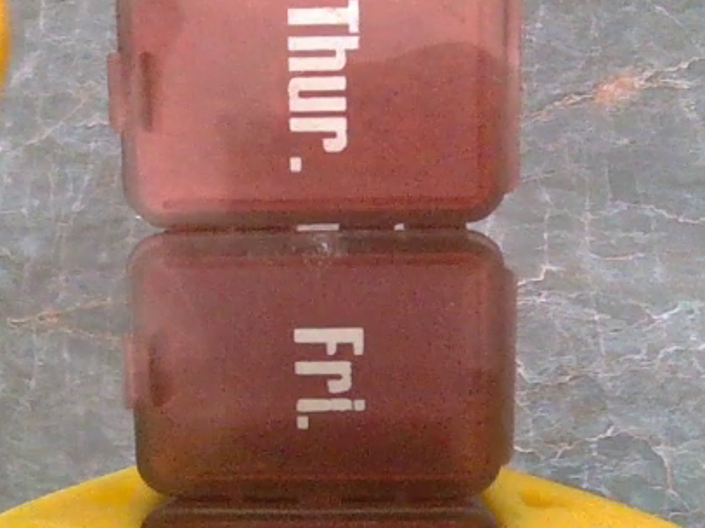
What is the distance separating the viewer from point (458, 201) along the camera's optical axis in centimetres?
6.9

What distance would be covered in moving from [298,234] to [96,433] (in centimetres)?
26.7

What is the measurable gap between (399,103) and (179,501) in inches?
1.94

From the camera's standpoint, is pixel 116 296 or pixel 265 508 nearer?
pixel 265 508

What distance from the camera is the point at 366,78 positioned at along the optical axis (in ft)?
0.218

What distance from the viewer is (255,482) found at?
71 millimetres

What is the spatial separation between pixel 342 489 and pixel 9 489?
0.975ft

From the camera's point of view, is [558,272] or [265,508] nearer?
[265,508]

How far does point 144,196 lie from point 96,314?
26.6 cm

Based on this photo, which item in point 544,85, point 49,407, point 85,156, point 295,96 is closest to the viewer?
point 295,96

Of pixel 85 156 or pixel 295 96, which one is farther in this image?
pixel 85 156

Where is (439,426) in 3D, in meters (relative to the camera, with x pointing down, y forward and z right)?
(0.017, 0.070, 0.009)

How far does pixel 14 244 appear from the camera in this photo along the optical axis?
1.119 feet

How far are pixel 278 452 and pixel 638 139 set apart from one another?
0.218 metres

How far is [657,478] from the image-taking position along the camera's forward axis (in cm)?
22.3

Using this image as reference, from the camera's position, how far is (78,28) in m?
0.358

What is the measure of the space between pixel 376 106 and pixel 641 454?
20.0cm

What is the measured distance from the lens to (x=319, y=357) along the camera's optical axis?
0.069 m

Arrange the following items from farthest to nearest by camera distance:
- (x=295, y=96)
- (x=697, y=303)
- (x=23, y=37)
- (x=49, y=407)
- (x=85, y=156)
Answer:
(x=23, y=37)
(x=85, y=156)
(x=49, y=407)
(x=697, y=303)
(x=295, y=96)

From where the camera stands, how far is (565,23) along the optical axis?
0.870 feet

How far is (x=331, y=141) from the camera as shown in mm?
67

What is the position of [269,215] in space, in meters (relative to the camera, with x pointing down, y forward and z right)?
(-0.005, 0.068, -0.008)

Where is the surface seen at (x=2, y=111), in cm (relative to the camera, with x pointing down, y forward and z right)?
(-8.4, 36.5, -19.3)
